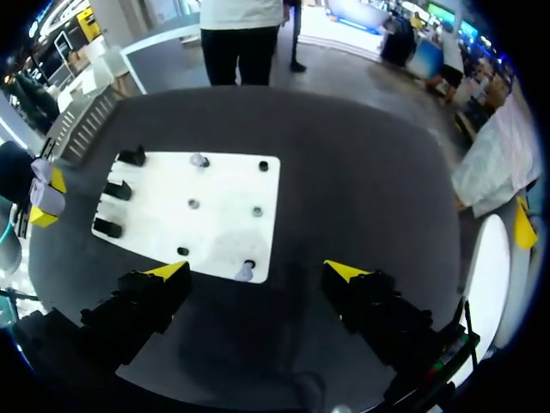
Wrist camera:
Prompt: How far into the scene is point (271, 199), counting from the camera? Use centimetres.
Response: 21.9 centimetres

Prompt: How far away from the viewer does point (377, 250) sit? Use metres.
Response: 0.195 metres

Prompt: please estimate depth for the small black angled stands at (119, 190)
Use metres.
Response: 0.202 metres

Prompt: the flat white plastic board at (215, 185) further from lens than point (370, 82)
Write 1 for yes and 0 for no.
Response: 0

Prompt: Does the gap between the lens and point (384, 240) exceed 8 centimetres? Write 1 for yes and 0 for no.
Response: 1

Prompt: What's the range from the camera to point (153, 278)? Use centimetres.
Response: 6.8 centimetres

